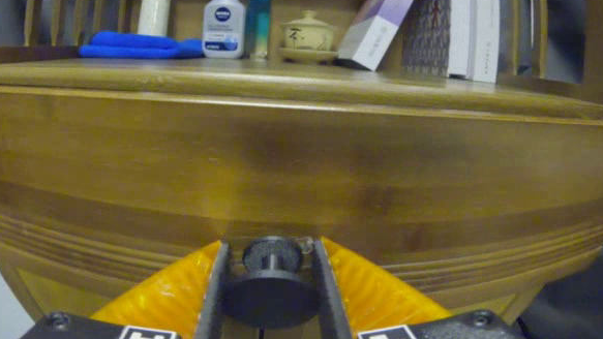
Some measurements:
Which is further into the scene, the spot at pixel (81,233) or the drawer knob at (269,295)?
The farther one is the spot at pixel (81,233).
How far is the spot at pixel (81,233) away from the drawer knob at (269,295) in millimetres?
It comes to 119 mm.
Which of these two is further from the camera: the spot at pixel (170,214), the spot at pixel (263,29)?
The spot at pixel (263,29) is the more distant one.
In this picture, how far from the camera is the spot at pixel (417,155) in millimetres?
About 157 mm.
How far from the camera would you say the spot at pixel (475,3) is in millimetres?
That's 312 mm.
